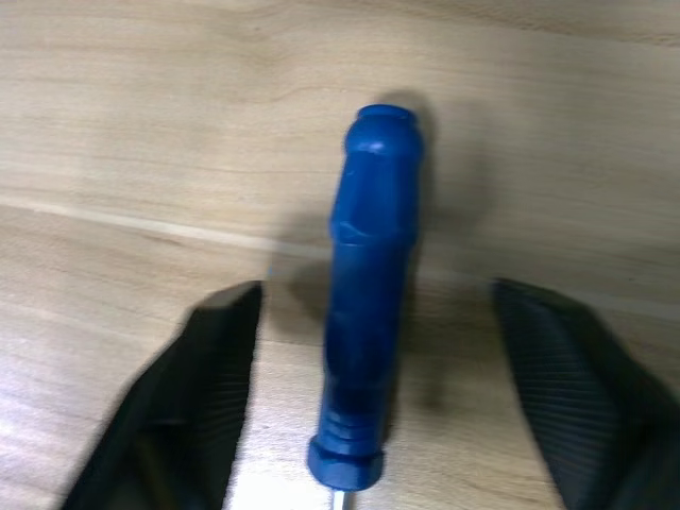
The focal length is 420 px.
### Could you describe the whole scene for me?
A tool with a shiny blue handle and a thin metal shaft lies on a pale wood-grain surface. Two blurry, dark, ridged gripper fingers reach in from the lower left and lower right, one on each side of the handle. Soft shadows fall on the wood around it.

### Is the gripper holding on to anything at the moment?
No, its jaws are open and don't appear to be touching anything.

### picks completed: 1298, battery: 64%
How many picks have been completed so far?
1298 picks have been completed.

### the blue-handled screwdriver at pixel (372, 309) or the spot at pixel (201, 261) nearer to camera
blue-handled screwdriver at pixel (372, 309)

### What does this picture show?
It shows a blue-handled tool that looks like a screwdriver lying on a wooden surface, with two dark gripper fingers at the bottom.

